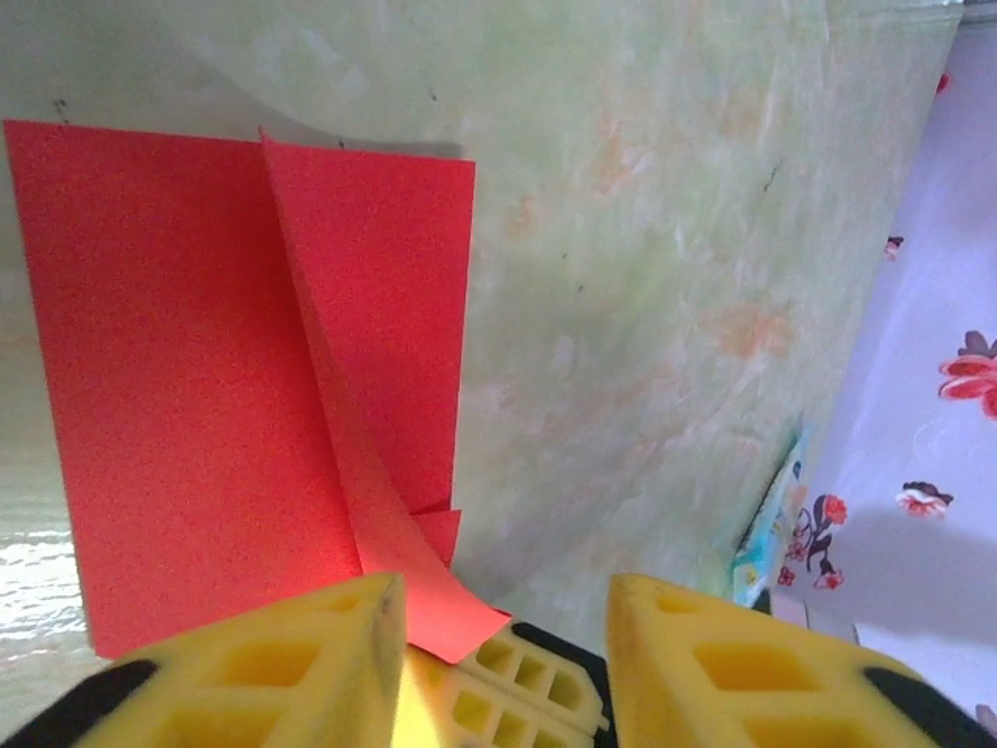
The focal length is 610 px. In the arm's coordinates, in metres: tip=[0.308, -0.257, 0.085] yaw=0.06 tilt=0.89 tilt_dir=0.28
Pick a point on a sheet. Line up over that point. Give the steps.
Sheet: pixel (203, 357)
Spot straight below the gripper: (272, 440)
Offset right in the image ≈ -0.011 m
Offset up in the image ≈ 0.022 m
Image right, in the arm's axes = (cos(yaw), sin(yaw)) = (cos(0.06), sin(0.06)) = (0.998, 0.060)
Image up, in the arm's axes = (-sin(yaw), cos(yaw)) = (-0.060, 0.998)
Move = offset right × image right + offset up × image up = -0.011 × (0.998, 0.060) + 0.022 × (-0.060, 0.998) = (-0.012, 0.021) m
Target = tip + move = (0.308, -0.257) + (-0.012, 0.021) = (0.296, -0.236) m
Distance to move = √((-0.012)² + 0.021²) = 0.024 m
Lined up already (within 0.02 m)? 0.024 ≥ 0.02, so no
